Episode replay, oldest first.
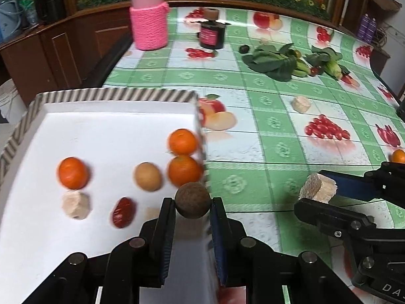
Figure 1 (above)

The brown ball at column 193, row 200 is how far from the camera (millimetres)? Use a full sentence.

The brown ball at column 193, row 200 sits 113 mm from the camera.

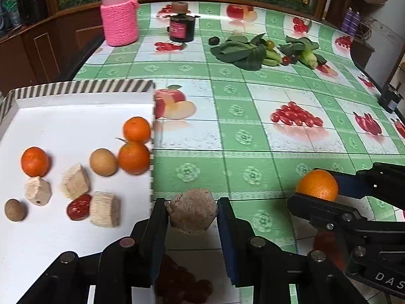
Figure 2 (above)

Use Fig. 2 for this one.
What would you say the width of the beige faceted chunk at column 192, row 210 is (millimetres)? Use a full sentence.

Side to side, the width of the beige faceted chunk at column 192, row 210 is about 27 mm.

